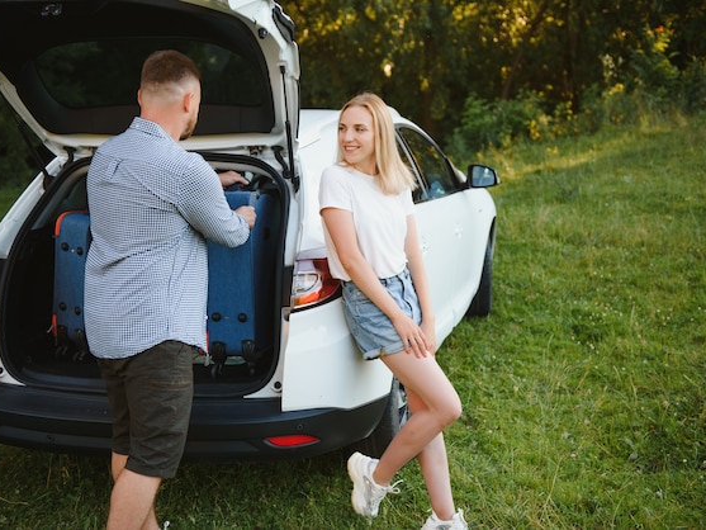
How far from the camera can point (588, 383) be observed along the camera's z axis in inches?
166

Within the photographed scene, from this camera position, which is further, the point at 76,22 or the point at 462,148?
the point at 462,148

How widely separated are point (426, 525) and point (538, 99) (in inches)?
523

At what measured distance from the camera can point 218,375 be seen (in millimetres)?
3054

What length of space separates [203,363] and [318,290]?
85cm

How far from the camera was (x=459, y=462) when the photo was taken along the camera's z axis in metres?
3.45

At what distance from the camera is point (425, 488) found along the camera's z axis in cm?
324

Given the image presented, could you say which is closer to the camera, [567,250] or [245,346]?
[245,346]

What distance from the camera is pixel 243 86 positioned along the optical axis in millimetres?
4007

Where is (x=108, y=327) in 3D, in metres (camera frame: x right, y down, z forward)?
(-0.79, 0.20, 2.33)

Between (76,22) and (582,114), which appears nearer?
(76,22)

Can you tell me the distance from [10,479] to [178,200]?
1.96 m

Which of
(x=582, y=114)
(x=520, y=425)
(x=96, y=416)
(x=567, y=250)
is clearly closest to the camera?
(x=96, y=416)

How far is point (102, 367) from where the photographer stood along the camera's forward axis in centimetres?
249

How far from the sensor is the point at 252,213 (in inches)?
107

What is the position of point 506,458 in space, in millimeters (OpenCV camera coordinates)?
(724, 912, 3449)

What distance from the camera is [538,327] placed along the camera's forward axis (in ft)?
16.6

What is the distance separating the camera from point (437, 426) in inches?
108

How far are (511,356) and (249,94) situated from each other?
2374 mm

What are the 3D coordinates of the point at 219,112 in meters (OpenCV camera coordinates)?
(-0.60, -0.69, 3.27)

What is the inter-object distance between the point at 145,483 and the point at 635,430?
2478 millimetres

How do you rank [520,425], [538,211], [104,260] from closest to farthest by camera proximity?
[104,260] → [520,425] → [538,211]

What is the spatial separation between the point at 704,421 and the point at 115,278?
2949mm
